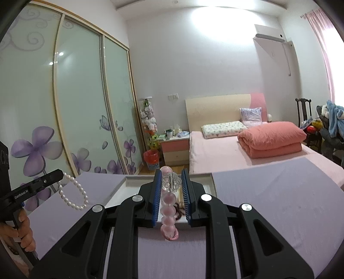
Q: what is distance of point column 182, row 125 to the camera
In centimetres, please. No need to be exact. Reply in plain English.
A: 234 cm.
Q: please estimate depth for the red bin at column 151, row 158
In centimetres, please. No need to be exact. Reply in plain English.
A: Roughly 207 cm.
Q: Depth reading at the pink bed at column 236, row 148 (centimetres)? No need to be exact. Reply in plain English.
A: I'd estimate 135 cm.
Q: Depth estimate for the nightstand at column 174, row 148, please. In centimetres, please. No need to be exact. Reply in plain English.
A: That's 209 cm.
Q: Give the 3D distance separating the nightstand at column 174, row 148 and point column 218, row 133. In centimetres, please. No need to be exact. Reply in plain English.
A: Straight line: 73 cm.
